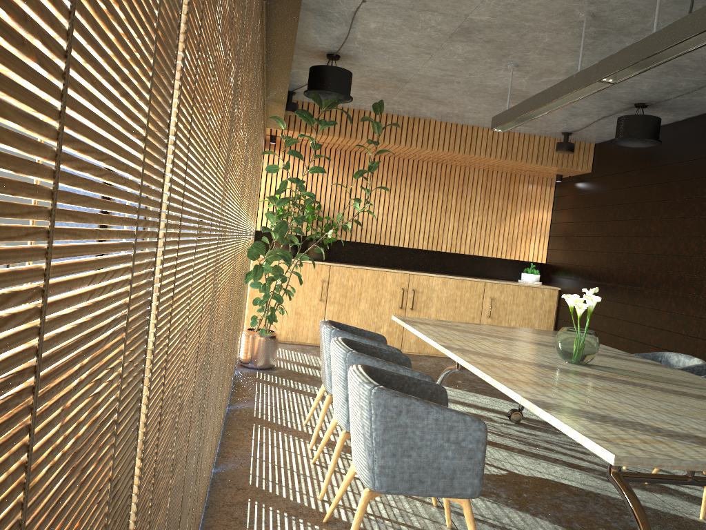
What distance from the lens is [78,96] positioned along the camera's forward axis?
0.56 m

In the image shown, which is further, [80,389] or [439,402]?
[439,402]

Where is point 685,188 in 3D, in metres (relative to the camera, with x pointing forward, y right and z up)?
(7.06, 3.84, 0.88)

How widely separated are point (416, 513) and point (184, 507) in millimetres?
1979

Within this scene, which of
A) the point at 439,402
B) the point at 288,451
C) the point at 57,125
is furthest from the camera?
the point at 288,451

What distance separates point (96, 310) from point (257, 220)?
906 centimetres

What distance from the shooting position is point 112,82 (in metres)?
0.65

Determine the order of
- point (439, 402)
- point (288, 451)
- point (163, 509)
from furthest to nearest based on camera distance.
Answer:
point (288, 451)
point (439, 402)
point (163, 509)

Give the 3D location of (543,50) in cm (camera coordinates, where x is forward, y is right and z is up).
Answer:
(547, 171, 192)

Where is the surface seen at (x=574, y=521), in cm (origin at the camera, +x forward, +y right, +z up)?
(386, 140, -162)

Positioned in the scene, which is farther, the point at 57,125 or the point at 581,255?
the point at 581,255

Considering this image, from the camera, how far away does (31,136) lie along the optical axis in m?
7.48

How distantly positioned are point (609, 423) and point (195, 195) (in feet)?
6.89

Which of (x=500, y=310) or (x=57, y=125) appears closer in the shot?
(x=57, y=125)

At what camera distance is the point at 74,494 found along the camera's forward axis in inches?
26.8

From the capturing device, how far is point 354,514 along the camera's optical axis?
3.60 m

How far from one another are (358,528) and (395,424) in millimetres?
545

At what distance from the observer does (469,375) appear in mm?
8327

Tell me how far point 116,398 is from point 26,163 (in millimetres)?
479

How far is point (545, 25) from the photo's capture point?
4890mm

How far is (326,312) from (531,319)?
3283 millimetres

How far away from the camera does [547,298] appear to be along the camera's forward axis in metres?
9.74

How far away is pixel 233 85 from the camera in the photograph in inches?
89.0
